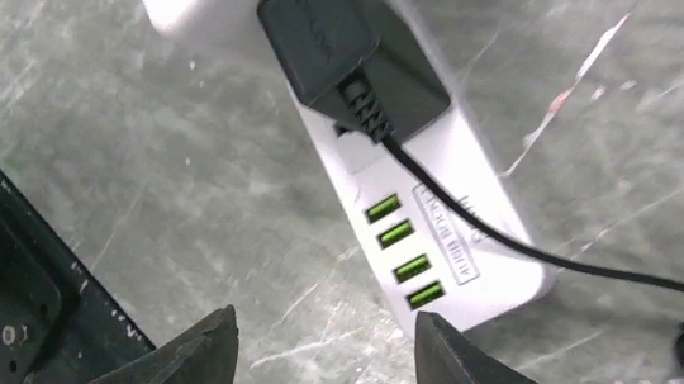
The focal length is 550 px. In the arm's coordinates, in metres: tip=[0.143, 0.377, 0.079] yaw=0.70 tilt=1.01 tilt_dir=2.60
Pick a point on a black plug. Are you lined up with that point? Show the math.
Black plug: pixel (359, 70)
Where the gripper would land if it went straight down: (412, 313)
Gap right in the image: about 0.017 m (measured in the arm's xy plane; from this camera angle, the point appears left of the landing spot)
Gap up in the image: about 0.061 m
Image right, in the arm's axes = (cos(yaw), sin(yaw)) = (cos(0.70), sin(0.70)) = (0.765, 0.644)
Image up, in the arm's axes = (-sin(yaw), cos(yaw)) = (-0.644, 0.765)
Move = gap right * image right + gap up * image up = 0.017 * (0.765, 0.644) + 0.061 * (-0.644, 0.765) = (-0.026, 0.058) m
Goal = tip + move = (0.143, 0.377) + (-0.026, 0.058) = (0.117, 0.435) m
Length of the move = sqrt((-0.026)^2 + 0.058^2) = 0.064 m
Lined up (within 0.02 m)? 0.064 >= 0.02, so no
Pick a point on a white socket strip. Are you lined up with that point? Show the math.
White socket strip: pixel (443, 270)
Where the gripper would land if it went straight down: (412, 313)
Gap right in the image: about 0.021 m
Gap up in the image: about 0.015 m
Image right, in the arm's axes = (cos(yaw), sin(yaw)) = (cos(0.70), sin(0.70)) = (0.765, 0.644)
Image up, in the arm's axes = (-sin(yaw), cos(yaw)) = (-0.644, 0.765)
Move = gap right * image right + gap up * image up = 0.021 * (0.765, 0.644) + 0.015 * (-0.644, 0.765) = (0.006, 0.025) m
Goal = tip + move = (0.143, 0.377) + (0.006, 0.025) = (0.149, 0.402) m
Length of the move = sqrt(0.006^2 + 0.025^2) = 0.026 m
Lined up (within 0.02 m)? 0.026 >= 0.02, so no
